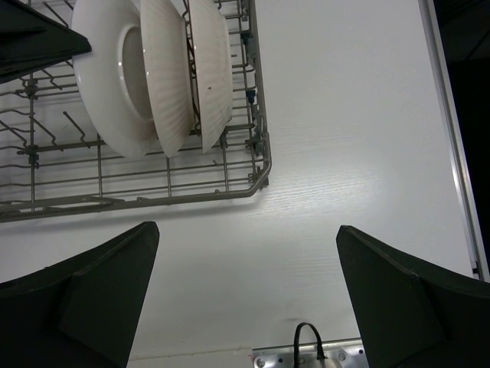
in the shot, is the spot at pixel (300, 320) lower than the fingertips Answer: yes
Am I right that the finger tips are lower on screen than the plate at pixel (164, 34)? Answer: yes
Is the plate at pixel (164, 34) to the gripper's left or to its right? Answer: left
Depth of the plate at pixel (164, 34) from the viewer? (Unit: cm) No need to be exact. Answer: ~29 cm
